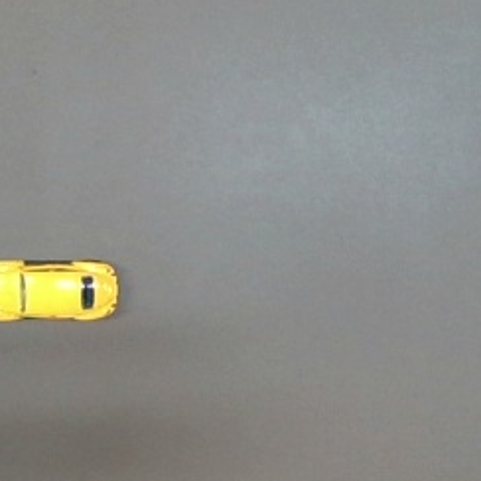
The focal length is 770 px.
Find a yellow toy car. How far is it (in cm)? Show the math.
Position in the image: (50, 292)
Edges: (50, 263), (50, 320)
Span in the image = 320 − 263 = 57 px
Real span ≈ 4.3 cm
Depth = focal length × real span / span in the image = 770 × 4.3 / 57 = 58.1 cm
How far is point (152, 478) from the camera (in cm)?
62.1
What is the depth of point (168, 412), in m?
0.62
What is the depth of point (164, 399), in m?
0.61
